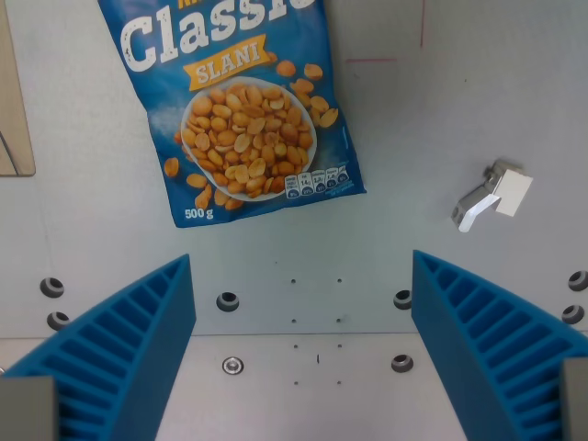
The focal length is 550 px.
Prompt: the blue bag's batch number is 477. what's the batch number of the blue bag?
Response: the blue bag's batch number is 477.

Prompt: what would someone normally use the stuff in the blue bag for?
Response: it's normally eaten as a snack.

Prompt: Now find how far the spot at pixel (307,109) is from the grey counter @ (413,165). Reply in plain English.
Response: Best guess: 96 mm.

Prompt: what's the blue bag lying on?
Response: the pale grey surface

Prompt: how far away is the spot at pixel (307,109) from the camera in this shot
Reply in plain English.
Response: 343 mm.

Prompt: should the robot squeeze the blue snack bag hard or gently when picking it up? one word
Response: gently

Prompt: What's the range from the camera to the grey counter @ (413,165)? Reply in plain English.
Response: Its depth is about 393 mm.

